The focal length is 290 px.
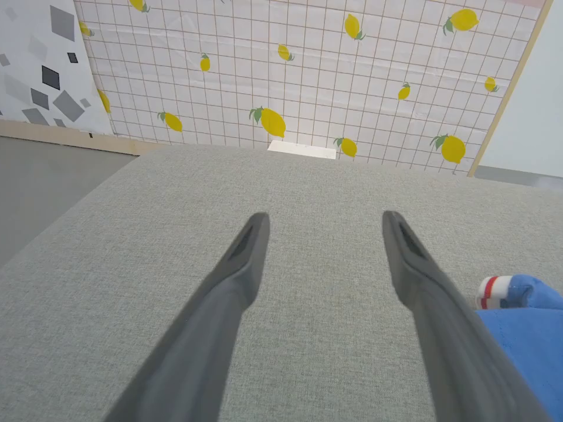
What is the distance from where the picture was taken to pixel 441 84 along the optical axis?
2.465ft

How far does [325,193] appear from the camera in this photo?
351mm

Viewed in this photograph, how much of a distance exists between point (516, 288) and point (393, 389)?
11.2 centimetres

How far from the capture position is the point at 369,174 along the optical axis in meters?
0.400

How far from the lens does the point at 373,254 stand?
0.878 feet

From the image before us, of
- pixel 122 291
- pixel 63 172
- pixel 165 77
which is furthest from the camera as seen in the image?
pixel 63 172

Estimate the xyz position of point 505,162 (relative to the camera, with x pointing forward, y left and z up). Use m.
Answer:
(1.022, -0.891, 0.193)

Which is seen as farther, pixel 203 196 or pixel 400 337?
pixel 203 196

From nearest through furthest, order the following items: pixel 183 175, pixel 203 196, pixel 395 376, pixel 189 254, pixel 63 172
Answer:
1. pixel 395 376
2. pixel 189 254
3. pixel 203 196
4. pixel 183 175
5. pixel 63 172

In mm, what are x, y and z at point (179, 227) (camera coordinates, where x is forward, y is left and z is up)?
(301, 103, -16)

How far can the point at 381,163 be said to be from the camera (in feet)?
3.033

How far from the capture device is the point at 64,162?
1092 millimetres

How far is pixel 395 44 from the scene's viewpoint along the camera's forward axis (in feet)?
2.356

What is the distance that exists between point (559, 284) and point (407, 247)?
28.2 cm

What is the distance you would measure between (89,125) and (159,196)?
95.7 centimetres

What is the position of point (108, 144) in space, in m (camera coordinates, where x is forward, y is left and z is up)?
(1.113, 0.640, 0.250)

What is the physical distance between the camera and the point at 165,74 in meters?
0.897

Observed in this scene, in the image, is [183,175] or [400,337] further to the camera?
[183,175]

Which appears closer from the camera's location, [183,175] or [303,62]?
[183,175]

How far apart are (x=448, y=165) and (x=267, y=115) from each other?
62.6cm

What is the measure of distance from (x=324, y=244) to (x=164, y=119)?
913 millimetres

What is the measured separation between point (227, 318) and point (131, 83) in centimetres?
107.5

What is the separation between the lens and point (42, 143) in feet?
3.892
